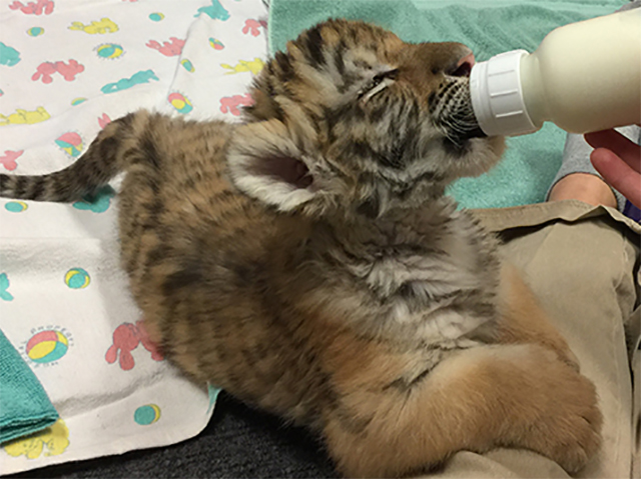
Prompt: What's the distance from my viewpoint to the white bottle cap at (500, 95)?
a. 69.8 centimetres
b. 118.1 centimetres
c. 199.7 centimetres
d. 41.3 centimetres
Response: d

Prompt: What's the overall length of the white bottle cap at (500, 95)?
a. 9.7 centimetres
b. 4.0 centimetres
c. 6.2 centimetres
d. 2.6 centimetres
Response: b

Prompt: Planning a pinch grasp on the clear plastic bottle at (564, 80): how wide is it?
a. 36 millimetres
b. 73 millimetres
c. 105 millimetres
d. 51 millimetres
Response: d

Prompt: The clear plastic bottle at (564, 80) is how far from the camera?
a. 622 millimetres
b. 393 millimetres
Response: b

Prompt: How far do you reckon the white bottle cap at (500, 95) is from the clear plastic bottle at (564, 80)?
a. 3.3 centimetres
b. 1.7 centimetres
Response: a

